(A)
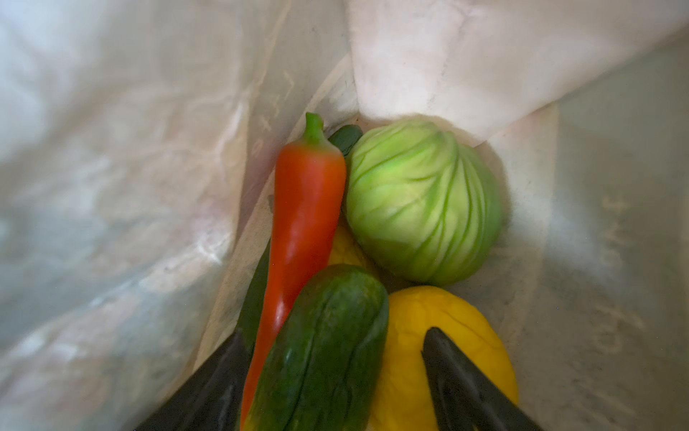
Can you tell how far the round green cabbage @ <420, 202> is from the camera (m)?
0.12
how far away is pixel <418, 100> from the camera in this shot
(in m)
0.13
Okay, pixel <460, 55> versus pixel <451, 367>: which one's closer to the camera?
pixel <451, 367>
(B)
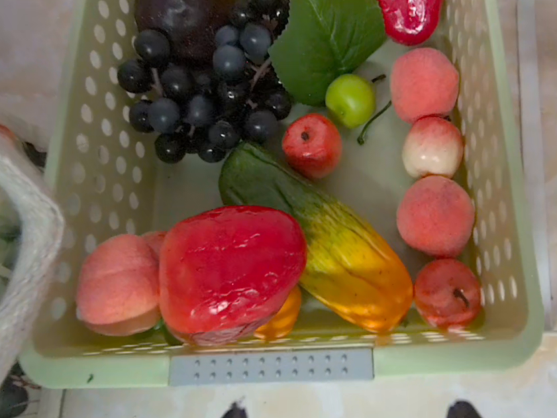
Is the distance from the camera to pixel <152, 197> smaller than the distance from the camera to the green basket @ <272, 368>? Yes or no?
No.
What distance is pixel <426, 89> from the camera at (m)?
0.24
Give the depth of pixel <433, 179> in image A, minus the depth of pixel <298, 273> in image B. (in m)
-0.08
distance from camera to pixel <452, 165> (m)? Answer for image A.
0.12
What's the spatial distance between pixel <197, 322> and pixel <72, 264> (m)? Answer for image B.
0.07
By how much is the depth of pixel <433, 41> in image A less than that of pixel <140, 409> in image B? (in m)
0.17
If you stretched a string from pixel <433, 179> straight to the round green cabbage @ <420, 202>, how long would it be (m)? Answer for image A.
0.01
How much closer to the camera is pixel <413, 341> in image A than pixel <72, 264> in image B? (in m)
0.12
